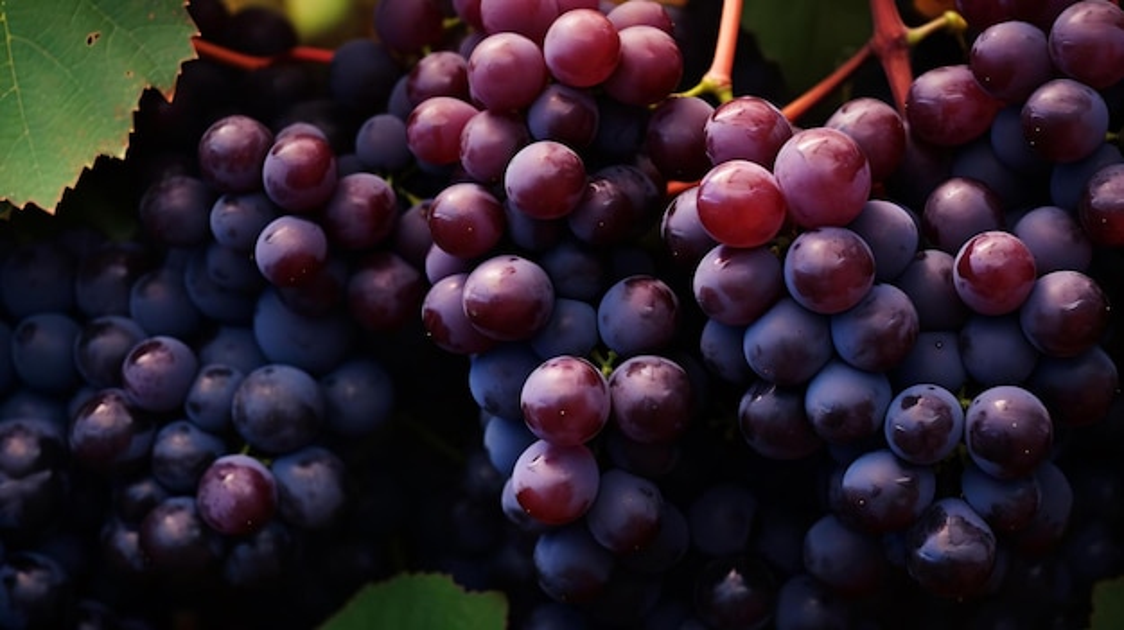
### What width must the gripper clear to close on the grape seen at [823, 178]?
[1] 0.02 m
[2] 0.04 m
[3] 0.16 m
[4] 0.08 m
1

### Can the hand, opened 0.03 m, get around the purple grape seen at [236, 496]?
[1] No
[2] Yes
2

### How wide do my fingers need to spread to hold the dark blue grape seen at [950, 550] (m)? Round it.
0.02 m

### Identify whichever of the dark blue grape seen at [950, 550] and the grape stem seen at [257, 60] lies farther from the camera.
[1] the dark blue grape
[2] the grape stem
2

